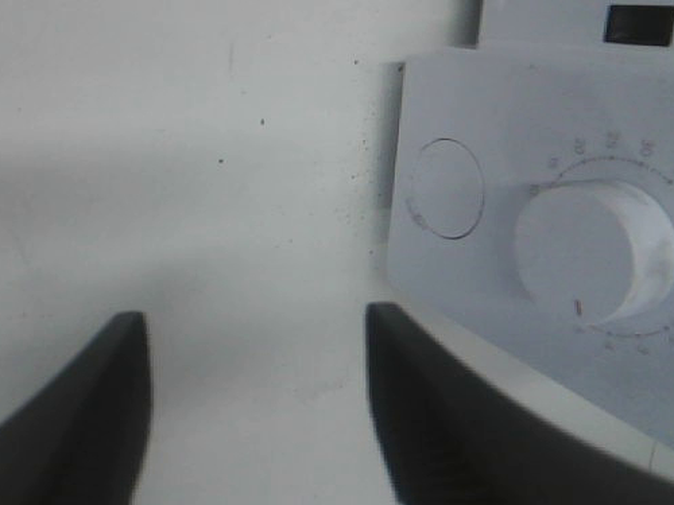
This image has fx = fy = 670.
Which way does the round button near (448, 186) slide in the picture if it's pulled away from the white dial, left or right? left
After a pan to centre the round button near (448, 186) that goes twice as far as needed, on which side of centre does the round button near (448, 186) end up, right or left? left
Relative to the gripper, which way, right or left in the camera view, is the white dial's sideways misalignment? right
